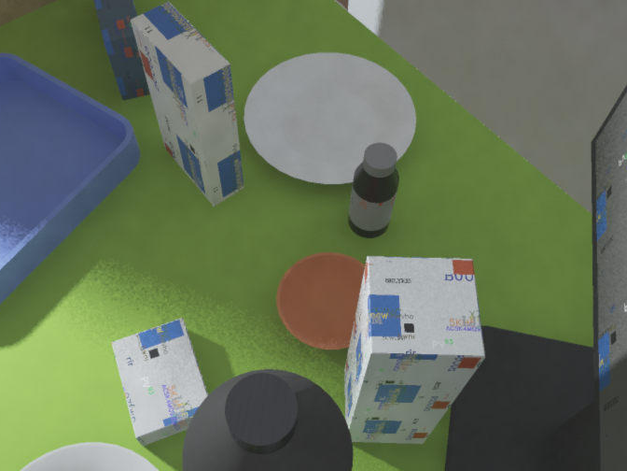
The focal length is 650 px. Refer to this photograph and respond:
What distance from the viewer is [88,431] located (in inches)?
22.16

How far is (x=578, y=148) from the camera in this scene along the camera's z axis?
101.8cm

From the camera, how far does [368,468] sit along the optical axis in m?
0.554

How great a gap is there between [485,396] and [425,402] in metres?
0.142

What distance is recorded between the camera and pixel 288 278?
0.619m

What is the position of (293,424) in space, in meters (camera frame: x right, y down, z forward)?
(-0.008, 0.077, 0.263)

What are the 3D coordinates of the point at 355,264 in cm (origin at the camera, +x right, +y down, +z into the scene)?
(4.0, 2.8, 62.8)

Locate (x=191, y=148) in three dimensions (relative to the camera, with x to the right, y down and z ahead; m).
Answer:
(-0.119, -0.086, 0.631)

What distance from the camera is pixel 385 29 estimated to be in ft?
4.083

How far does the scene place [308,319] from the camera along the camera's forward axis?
2.030ft

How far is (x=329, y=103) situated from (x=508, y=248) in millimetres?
262

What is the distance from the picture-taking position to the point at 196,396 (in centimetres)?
55.3

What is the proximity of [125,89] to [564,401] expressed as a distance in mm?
565

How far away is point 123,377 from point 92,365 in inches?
2.02

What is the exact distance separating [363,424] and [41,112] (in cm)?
51.4

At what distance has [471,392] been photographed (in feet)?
1.906

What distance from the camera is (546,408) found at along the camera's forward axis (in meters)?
0.575

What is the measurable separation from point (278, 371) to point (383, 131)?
441mm
